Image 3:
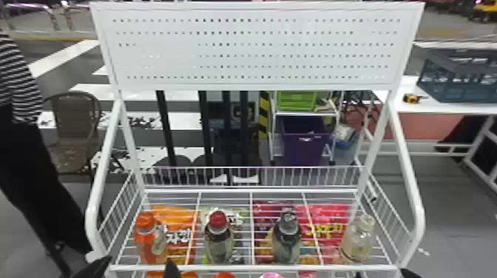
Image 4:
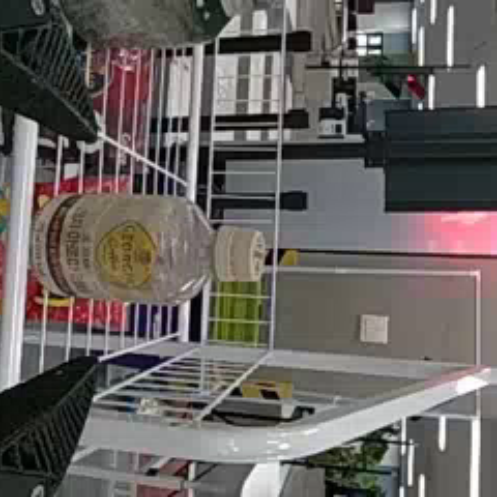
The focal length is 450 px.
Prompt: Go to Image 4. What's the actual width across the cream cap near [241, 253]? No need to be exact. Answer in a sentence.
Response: The physical width of the cream cap near [241, 253] comes out to 1 inch.

